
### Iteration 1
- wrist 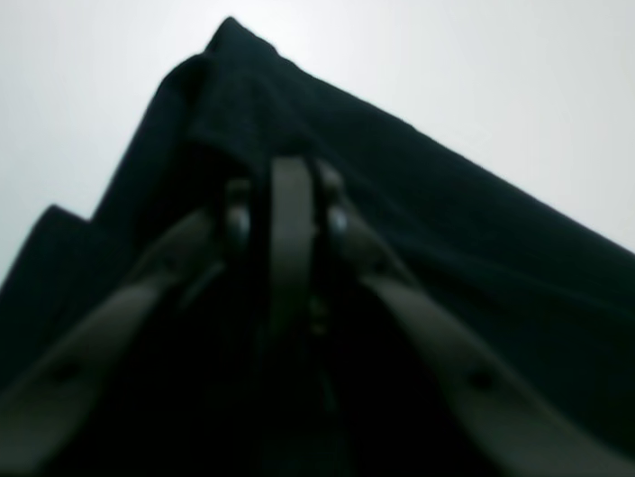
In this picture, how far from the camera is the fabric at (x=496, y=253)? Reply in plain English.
The fabric at (x=496, y=253) sits about 17.0cm away.
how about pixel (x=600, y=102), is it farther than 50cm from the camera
no
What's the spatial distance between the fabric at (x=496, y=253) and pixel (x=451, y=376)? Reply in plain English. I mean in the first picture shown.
About 11.1cm apart.
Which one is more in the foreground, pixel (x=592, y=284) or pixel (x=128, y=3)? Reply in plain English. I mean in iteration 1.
Pixel (x=128, y=3), by the look of it.

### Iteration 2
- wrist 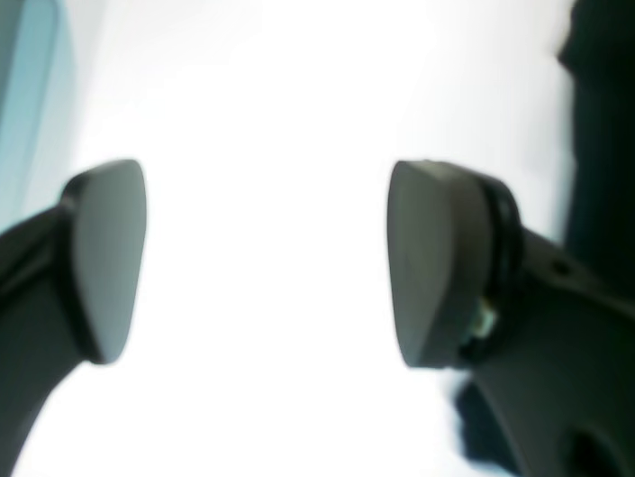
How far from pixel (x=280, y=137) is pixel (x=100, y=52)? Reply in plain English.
About 19.2cm.
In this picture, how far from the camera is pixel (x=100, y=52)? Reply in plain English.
The camera is 36.8cm from pixel (x=100, y=52).
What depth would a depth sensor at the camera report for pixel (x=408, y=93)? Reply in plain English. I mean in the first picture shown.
16.9cm from the camera.
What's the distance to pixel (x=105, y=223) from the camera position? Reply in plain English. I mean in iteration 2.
8.9cm.

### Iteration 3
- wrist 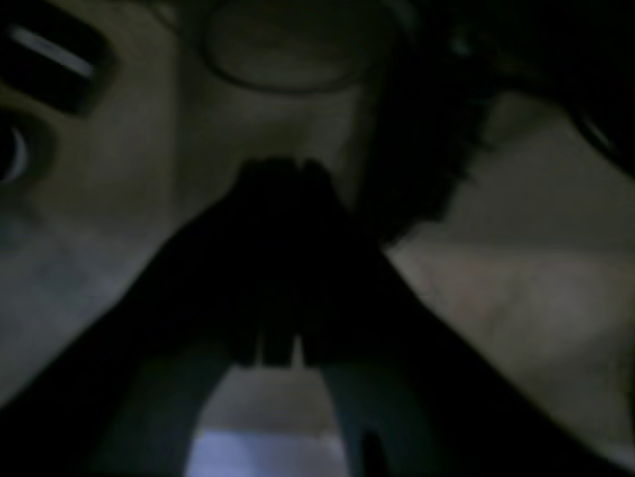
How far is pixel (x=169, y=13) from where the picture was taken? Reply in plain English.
Somewhere near 58.6cm.
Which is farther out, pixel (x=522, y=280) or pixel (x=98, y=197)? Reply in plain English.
My answer is pixel (x=522, y=280).
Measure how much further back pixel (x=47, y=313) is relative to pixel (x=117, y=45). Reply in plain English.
Around 27.7cm deeper.
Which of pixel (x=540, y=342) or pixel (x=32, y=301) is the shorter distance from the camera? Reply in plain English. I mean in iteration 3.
Pixel (x=32, y=301) is in front.
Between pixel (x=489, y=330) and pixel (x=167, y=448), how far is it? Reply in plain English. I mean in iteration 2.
About 29.4cm, straight-line.
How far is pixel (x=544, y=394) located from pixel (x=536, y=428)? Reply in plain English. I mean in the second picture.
It comes to 0.6cm.
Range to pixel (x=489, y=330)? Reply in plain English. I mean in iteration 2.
Approximately 8.4cm.
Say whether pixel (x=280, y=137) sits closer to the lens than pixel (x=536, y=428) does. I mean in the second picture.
no
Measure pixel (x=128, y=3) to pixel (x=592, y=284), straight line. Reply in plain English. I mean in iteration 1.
My estimate is 18.0cm.
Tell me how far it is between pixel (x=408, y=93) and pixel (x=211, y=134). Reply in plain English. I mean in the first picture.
I'd say 7.3cm.
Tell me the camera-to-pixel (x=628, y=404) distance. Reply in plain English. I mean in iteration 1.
Looks like 18.4cm.
